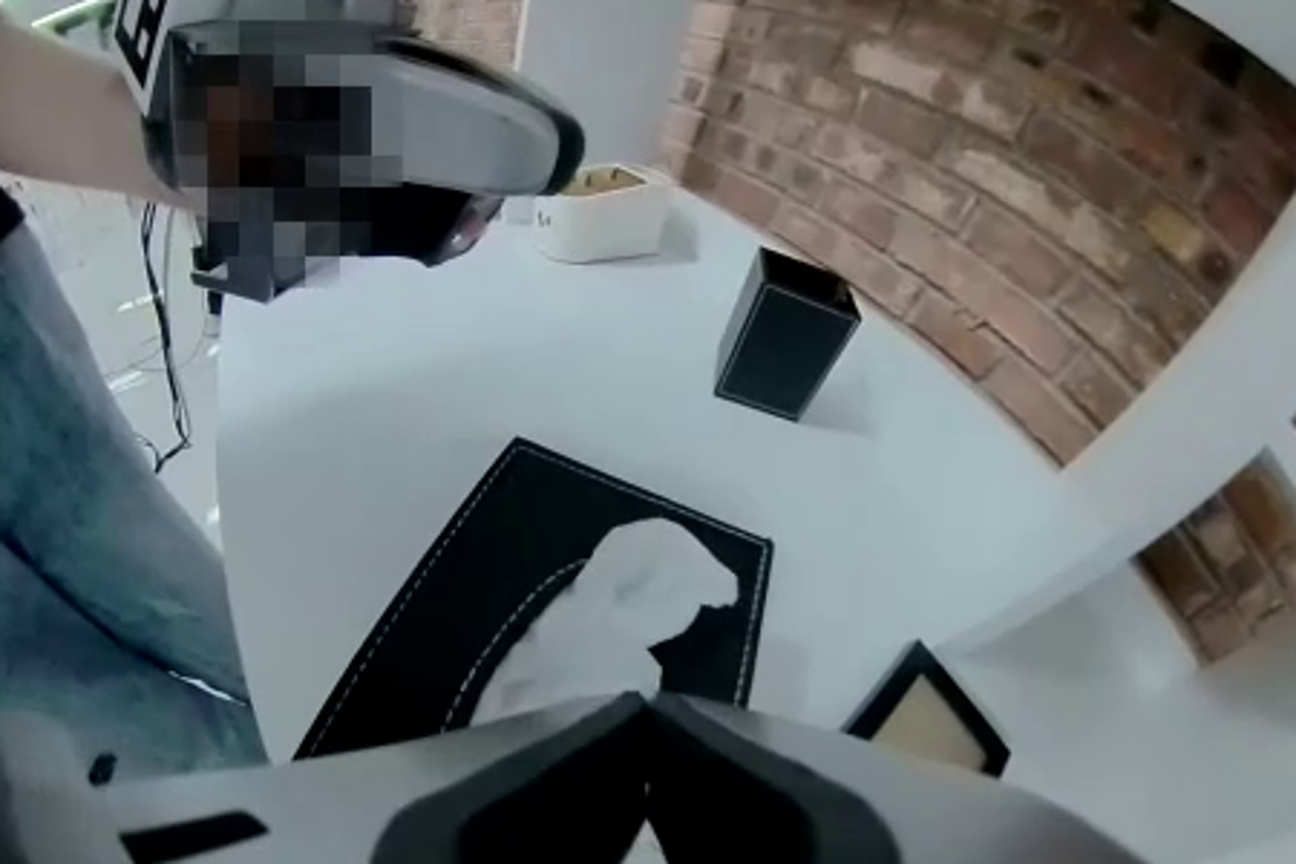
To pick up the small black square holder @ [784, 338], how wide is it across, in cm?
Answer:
Around 9.6 cm across.
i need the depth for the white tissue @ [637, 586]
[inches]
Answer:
The depth is 5.7 in.
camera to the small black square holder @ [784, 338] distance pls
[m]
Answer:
It's about 0.337 m away.
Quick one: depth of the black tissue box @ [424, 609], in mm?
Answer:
I'd say 130 mm.
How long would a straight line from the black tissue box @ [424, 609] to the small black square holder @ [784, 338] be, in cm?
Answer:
The distance is about 32.0 cm.
